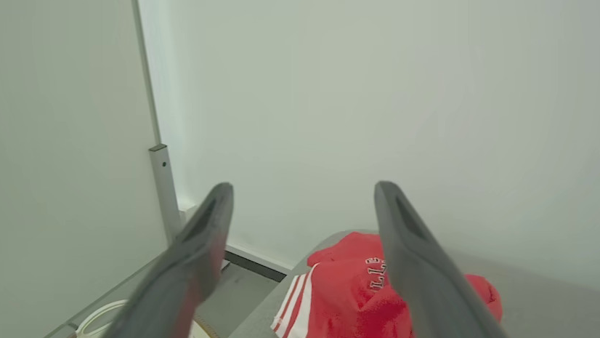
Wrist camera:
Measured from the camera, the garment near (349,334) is 32.0cm away.
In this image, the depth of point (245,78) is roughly 80.7cm.
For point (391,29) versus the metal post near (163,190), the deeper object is the metal post near (163,190).
